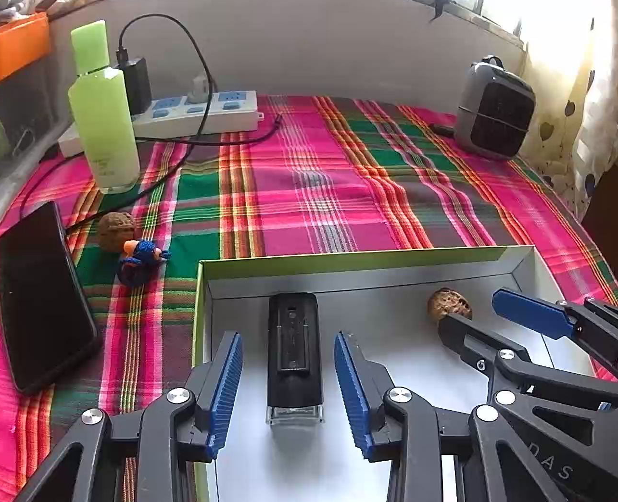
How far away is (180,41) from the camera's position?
13.86 inches

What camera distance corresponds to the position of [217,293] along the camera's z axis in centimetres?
16.1

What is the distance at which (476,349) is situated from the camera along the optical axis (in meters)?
0.11

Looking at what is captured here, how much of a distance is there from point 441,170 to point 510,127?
152 millimetres

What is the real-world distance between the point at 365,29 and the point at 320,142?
29.2 cm

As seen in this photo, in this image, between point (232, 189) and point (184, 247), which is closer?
point (184, 247)

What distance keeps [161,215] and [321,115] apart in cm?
25.3

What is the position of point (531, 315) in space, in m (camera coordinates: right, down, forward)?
(0.131, 0.035, 0.135)

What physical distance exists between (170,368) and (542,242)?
0.36 m

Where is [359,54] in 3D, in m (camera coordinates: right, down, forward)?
(0.095, -0.345, 0.432)

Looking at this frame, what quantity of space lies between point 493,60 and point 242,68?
1.301 ft

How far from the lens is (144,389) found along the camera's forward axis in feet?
0.41

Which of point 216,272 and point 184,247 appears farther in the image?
point 184,247

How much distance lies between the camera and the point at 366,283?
177mm

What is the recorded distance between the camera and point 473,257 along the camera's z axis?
0.18 m

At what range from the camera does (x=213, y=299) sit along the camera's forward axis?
165 millimetres

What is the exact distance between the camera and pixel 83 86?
0.487ft

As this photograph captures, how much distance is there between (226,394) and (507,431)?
0.09 m

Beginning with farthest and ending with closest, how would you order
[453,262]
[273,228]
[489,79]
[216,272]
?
1. [489,79]
2. [273,228]
3. [453,262]
4. [216,272]

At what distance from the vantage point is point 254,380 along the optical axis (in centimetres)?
13.9

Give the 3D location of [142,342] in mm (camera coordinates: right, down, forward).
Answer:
(-94, 51, 143)

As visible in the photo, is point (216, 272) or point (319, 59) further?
point (319, 59)

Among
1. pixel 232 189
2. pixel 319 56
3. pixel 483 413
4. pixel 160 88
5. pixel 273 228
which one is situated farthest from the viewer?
pixel 319 56
